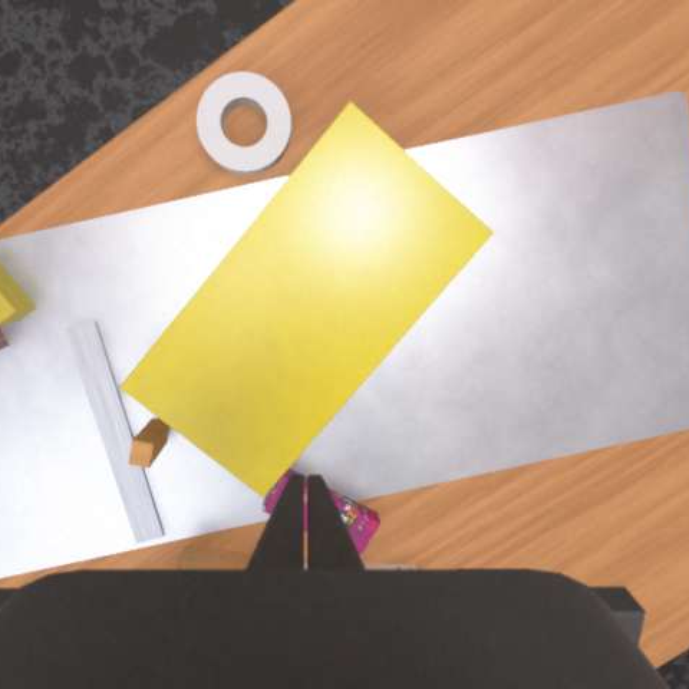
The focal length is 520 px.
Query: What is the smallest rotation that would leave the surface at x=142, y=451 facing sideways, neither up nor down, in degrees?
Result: 89°
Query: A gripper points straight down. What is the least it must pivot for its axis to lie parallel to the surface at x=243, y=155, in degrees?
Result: 90°
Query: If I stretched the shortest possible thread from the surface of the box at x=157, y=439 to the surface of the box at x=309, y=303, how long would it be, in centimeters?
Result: 1.3 centimeters
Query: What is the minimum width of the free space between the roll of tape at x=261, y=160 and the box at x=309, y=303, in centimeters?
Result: 1.6 centimeters
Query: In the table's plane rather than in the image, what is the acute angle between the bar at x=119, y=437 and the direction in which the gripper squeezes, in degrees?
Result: 76°
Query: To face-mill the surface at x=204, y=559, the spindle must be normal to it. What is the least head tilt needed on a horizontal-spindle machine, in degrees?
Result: 0°
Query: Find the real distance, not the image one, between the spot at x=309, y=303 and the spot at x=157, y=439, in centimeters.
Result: 14.2 centimeters
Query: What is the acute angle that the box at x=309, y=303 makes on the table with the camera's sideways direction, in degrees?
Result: 49°
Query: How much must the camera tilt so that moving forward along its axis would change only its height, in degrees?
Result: 11°
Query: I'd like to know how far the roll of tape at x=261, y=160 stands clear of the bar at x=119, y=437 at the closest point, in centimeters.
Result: 14.7 centimeters
